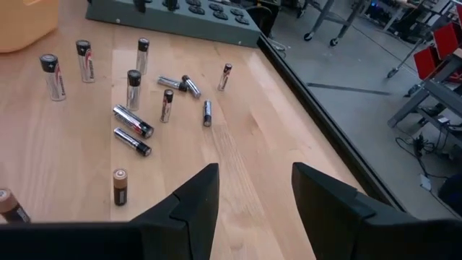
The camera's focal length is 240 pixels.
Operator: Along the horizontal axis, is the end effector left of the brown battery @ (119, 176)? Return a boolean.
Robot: false
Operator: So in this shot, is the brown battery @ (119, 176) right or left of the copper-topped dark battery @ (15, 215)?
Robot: right
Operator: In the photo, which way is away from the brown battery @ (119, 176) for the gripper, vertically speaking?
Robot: up
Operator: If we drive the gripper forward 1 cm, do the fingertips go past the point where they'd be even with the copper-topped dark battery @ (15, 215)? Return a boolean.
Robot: false
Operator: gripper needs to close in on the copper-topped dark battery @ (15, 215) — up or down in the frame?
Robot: down
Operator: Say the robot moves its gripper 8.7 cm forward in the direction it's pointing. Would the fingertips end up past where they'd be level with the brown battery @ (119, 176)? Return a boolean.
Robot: true
